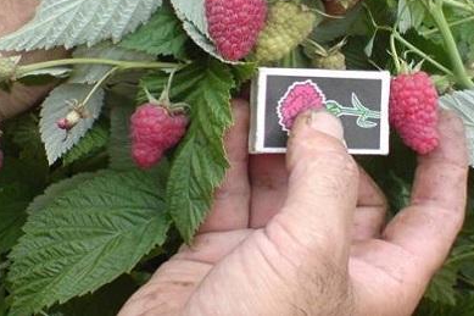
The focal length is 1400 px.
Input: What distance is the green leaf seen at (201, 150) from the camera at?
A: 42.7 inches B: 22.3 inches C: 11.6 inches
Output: B
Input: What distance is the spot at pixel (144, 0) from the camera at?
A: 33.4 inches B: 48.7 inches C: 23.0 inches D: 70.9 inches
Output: C
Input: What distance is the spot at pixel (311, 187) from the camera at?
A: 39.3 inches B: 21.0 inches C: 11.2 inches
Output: B
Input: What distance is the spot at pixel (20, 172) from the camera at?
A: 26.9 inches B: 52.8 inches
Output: A
